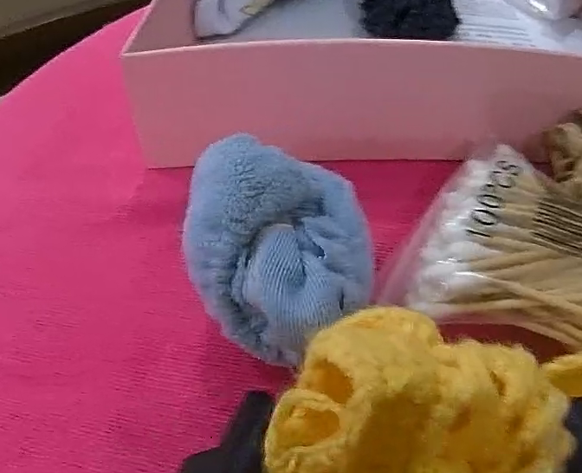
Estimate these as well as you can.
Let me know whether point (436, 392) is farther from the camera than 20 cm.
no
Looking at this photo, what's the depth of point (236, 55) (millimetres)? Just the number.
158
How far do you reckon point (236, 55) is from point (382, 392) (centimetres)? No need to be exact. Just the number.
11
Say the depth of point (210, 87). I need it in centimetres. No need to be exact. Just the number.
17
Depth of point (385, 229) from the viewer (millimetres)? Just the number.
167
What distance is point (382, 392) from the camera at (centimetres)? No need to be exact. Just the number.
8
